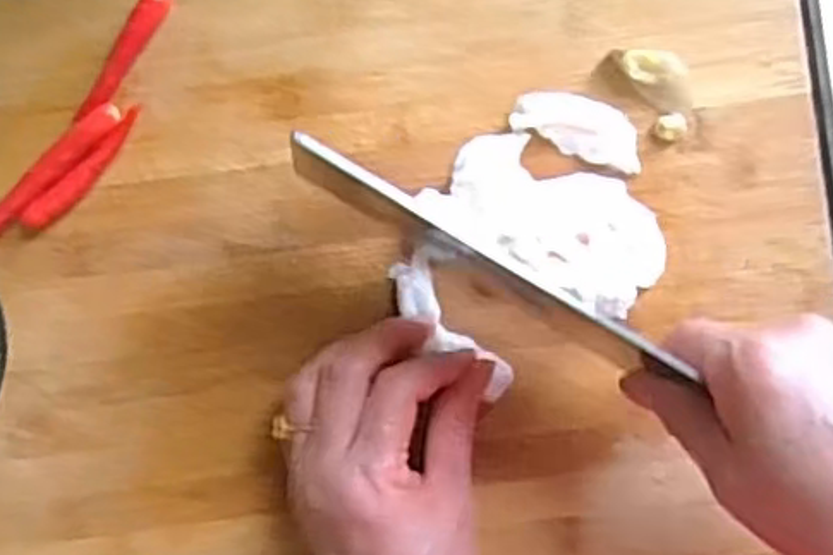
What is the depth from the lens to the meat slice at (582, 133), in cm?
43.8
